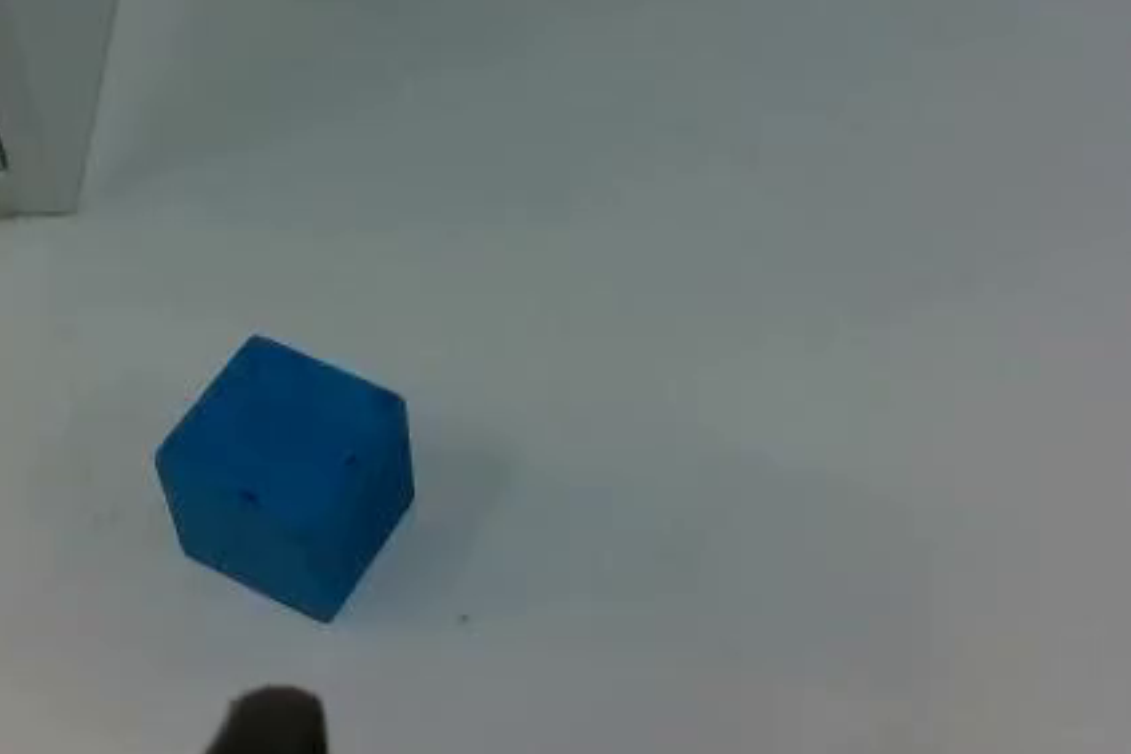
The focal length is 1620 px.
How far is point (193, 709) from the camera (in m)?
0.432
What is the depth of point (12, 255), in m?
0.549
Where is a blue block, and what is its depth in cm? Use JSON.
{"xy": [282, 469], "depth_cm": 42.0}
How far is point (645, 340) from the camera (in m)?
0.507
